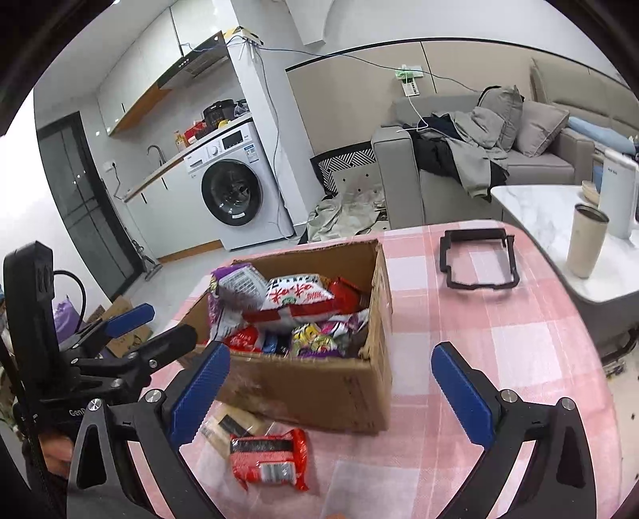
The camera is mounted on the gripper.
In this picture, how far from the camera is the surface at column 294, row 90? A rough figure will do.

6 feet

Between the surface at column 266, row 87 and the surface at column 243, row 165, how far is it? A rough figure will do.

2 feet

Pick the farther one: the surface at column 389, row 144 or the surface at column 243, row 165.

The surface at column 243, row 165

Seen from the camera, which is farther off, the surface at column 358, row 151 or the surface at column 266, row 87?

The surface at column 358, row 151

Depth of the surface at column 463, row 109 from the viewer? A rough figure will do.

5 feet

